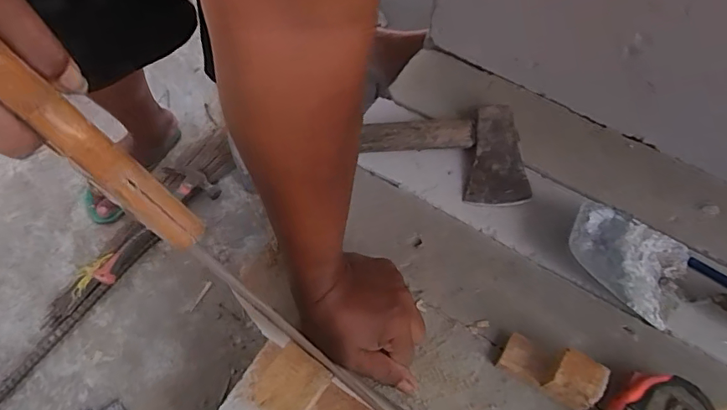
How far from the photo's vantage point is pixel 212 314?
919 millimetres

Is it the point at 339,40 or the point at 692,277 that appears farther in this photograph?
the point at 692,277

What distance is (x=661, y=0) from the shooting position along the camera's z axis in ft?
1.515

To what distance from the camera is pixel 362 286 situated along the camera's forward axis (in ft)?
1.436

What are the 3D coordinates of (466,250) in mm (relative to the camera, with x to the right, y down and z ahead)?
(110, 49, 539)

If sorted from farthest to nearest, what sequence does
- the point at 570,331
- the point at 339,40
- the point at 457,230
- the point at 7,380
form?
the point at 7,380 → the point at 457,230 → the point at 570,331 → the point at 339,40

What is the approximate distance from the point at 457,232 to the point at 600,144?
0.214 m

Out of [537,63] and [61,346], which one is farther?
[61,346]

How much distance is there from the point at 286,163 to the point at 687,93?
44.2cm

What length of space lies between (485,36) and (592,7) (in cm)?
12.9

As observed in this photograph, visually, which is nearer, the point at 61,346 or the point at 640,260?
the point at 640,260

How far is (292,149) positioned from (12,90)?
0.478 ft

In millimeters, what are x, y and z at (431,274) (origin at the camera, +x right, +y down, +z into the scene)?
(71, 73, 524)

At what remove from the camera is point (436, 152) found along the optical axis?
59.0cm

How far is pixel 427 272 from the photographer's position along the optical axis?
52.4 centimetres

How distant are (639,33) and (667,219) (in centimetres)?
20.7

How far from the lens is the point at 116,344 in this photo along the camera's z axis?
0.886m

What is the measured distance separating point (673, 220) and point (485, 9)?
12.36 inches

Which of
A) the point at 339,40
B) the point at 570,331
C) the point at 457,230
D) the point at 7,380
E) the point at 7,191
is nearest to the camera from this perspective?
the point at 339,40

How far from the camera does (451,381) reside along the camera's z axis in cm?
47.2

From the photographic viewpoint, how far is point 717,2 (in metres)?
0.437

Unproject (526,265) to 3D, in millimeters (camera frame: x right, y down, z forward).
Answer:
(170, 64, 530)

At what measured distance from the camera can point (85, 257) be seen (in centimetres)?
96.9
